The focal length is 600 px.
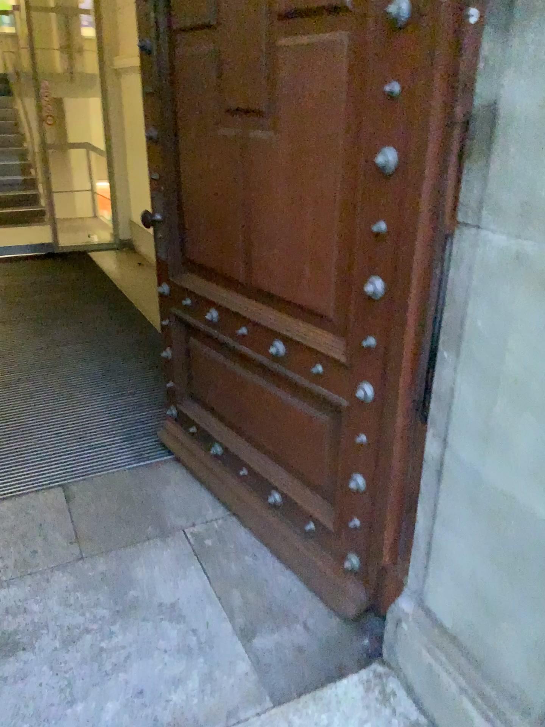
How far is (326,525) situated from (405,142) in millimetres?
1214

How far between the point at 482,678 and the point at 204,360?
149 centimetres

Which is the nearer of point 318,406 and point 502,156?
point 502,156

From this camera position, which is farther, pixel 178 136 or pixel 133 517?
pixel 133 517

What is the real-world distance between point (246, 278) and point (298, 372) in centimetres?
38

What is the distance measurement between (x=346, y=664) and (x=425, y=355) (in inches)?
37.6

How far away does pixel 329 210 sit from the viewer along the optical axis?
162 centimetres

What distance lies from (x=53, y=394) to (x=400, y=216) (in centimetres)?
249

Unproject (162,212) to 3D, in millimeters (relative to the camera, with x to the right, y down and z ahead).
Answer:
(-426, -554, 2342)

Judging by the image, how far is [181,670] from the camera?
1723mm

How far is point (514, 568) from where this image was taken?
4.22ft

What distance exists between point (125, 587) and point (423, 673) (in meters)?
0.98

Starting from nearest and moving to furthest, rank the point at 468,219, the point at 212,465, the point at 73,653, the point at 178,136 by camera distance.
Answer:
the point at 468,219
the point at 73,653
the point at 178,136
the point at 212,465

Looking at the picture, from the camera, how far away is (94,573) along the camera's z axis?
206cm

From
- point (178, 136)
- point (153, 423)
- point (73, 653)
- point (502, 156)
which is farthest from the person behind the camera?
point (153, 423)

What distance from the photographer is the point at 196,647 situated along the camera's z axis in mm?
1795

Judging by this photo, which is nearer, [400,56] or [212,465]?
[400,56]

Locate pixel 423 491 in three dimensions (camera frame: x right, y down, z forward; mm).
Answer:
(391, 350, 1556)

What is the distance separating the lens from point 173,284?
8.02 ft

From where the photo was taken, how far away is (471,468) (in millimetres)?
1358

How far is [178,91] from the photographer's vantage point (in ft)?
6.97

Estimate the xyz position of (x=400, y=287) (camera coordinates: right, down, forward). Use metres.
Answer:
(0.31, -0.16, 1.44)

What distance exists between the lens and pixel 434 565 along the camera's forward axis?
1.55 m
